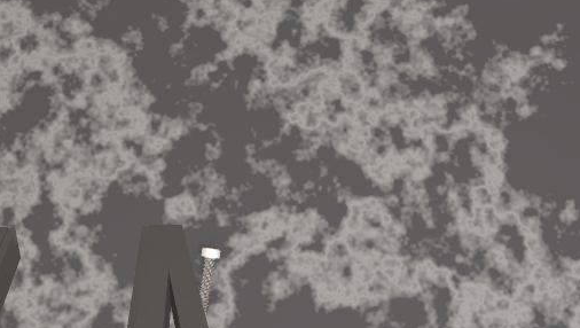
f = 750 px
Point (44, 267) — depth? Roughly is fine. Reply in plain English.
Somewhere near 374 mm.
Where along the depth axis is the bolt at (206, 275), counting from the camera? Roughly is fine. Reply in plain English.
That's 371 mm.
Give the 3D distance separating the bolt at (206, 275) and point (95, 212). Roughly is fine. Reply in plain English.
About 67 mm, straight-line.
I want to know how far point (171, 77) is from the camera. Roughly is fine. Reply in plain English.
Estimated at 394 mm.
